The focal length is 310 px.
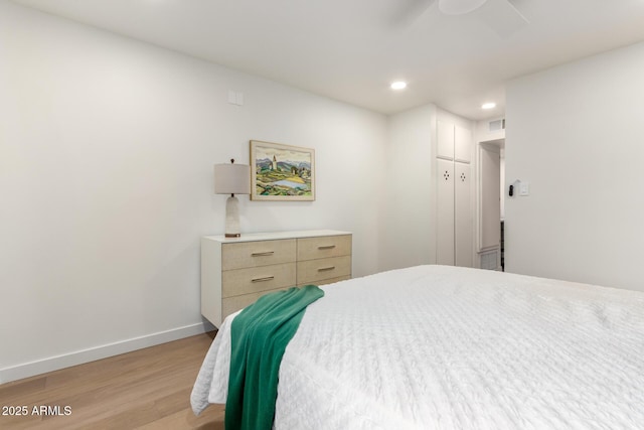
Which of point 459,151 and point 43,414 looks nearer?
point 43,414

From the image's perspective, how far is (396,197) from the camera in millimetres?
4125

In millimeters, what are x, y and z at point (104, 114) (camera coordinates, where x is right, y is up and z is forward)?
(-1570, 725, 2246)

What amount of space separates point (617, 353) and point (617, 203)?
2.22 meters

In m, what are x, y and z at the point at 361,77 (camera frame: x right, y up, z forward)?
(0.38, 1.33, 3.01)

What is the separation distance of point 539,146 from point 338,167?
78.3 inches

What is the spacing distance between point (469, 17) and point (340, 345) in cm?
223

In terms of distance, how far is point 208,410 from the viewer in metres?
1.67

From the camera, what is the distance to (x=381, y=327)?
1.11m

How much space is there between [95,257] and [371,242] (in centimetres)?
294

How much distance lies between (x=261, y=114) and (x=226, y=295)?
1732mm

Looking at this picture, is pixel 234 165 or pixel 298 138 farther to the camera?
pixel 298 138

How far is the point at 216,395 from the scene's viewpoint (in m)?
1.23

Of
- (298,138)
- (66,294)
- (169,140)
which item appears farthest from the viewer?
(298,138)

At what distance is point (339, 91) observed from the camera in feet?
11.1

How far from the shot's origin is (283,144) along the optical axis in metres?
3.16

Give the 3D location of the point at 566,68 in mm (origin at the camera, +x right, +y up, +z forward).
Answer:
(2135, 1276, 2727)

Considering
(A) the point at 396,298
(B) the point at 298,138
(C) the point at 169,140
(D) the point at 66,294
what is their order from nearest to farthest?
(A) the point at 396,298 < (D) the point at 66,294 < (C) the point at 169,140 < (B) the point at 298,138

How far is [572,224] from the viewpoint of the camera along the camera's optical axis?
2.69 meters

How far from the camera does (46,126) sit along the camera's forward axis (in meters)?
2.06

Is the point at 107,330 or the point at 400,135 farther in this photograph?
the point at 400,135

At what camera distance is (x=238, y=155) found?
2885 millimetres

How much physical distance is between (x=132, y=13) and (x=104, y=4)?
15 centimetres
